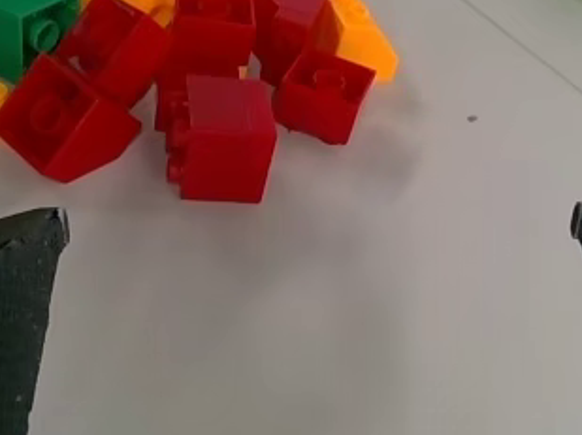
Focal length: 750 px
Question: Find the distance between the surface at [417, 347] and the camera. Answer in cm.
Answer: About 22.8cm

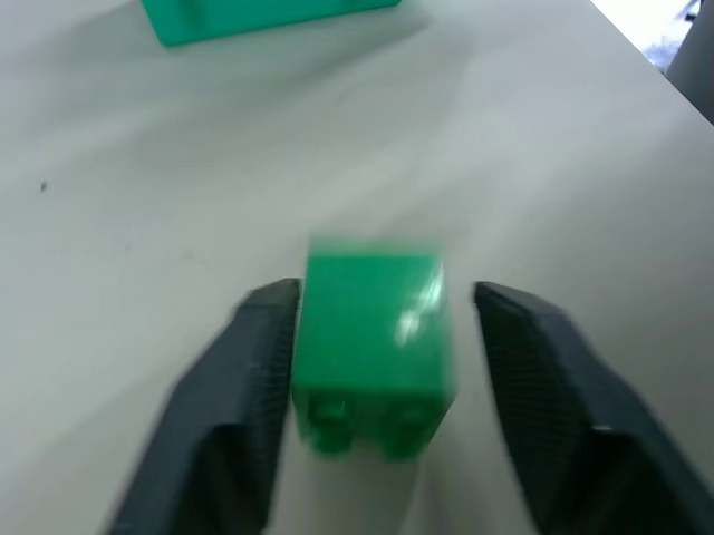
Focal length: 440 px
Question: Find the distance between the green block near [374, 339] and the camera. Answer in cm.
Answer: About 9.1cm

